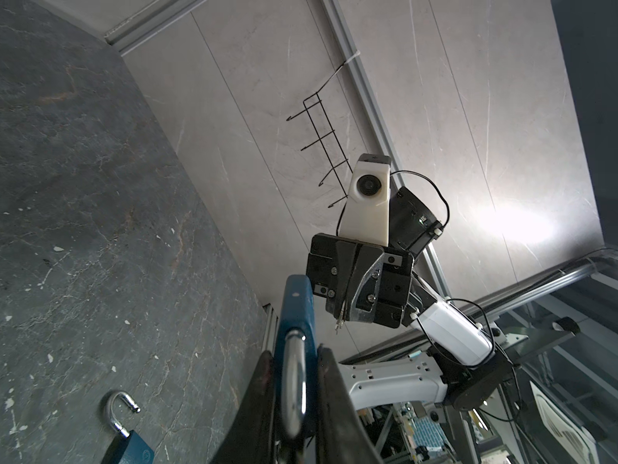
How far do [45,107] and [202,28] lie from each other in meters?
0.419

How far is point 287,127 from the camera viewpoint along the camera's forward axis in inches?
25.73

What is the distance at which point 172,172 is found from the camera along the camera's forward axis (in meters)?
0.554

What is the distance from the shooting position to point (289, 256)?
2.449 feet

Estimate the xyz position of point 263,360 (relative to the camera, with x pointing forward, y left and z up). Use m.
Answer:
(0.081, 0.014, -0.037)

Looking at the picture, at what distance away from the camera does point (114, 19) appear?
51.9 cm

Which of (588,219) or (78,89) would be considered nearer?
(78,89)

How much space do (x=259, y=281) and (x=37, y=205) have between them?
0.545 metres

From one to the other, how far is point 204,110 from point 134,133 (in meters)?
0.211

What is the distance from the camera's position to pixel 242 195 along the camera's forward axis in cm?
69.6

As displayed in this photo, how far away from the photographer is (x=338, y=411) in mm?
64

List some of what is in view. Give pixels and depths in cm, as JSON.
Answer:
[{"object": "blue padlock", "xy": [294, 305], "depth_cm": 9.1}]

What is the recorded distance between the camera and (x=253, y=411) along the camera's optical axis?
0.062 metres

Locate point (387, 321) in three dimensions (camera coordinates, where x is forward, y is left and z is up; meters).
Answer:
(0.254, -0.074, -0.079)

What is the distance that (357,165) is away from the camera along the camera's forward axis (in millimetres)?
234

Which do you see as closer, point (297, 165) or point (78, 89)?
point (78, 89)

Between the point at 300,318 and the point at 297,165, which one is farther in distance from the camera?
the point at 297,165

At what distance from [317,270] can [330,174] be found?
45.3 centimetres
